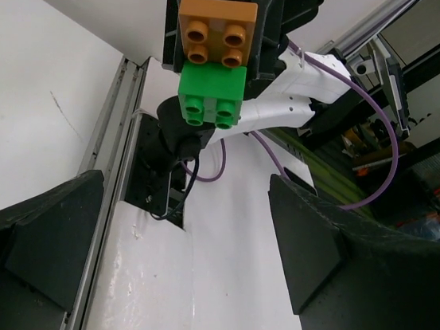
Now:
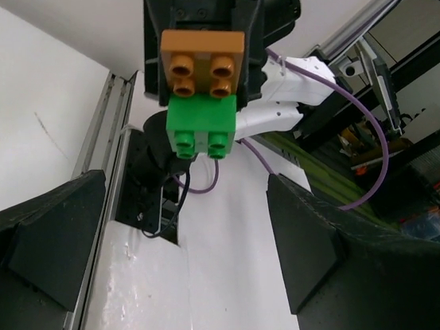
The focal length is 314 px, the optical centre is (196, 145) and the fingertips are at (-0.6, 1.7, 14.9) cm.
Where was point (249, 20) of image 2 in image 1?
out of view
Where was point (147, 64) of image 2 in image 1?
[166, 37]
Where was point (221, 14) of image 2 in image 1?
out of view
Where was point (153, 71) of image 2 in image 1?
[171, 43]
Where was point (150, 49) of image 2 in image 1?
[171, 21]
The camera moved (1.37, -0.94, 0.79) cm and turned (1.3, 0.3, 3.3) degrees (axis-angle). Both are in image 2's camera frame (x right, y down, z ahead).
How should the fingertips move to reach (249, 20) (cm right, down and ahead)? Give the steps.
In image 1: out of view, so can't triangulate
Estimated depth ≈ 17.3 cm
Right of the camera = (x - centre x) * depth / focal length = (249 - 196) * 17.3 / 314 = 2.9 cm
Down from the camera = (y - centre y) * depth / focal length = (20 - 145) * 17.3 / 314 = -6.9 cm
Offset = (right, down, depth) - fingertips = (2.9, -6.9, 17.3) - (-0.6, 1.7, 14.9) = (3.5, -8.6, 2.4) cm
Would the fingertips close on that exact spot? no
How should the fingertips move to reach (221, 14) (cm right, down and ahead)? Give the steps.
In image 1: out of view, so can't triangulate
Estimated depth ≈ 20.8 cm
Right of the camera = (x - centre x) * depth / focal length = (221 - 196) * 20.8 / 314 = 1.7 cm
Down from the camera = (y - centre y) * depth / focal length = (14 - 145) * 20.8 / 314 = -8.7 cm
Offset = (right, down, depth) - fingertips = (1.7, -8.7, 20.8) - (-0.6, 1.7, 14.9) = (2.3, -10.4, 5.9) cm
Would the fingertips close on that exact spot? no
